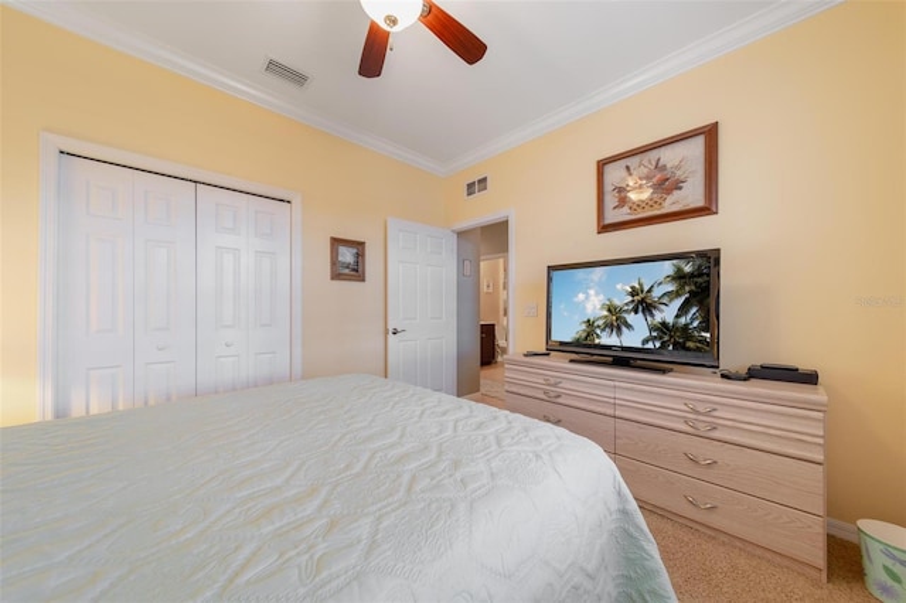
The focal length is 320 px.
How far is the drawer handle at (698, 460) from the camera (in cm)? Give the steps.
Edge pixels: (682, 453), (717, 462)
True size ≈ 19.2 cm
Size in pixels = √((717 - 682)² + (462 - 453)²) = 36 px
Depth = focal length × true size / size in pixels = 320 × 19.2 / 36 = 170.7 cm
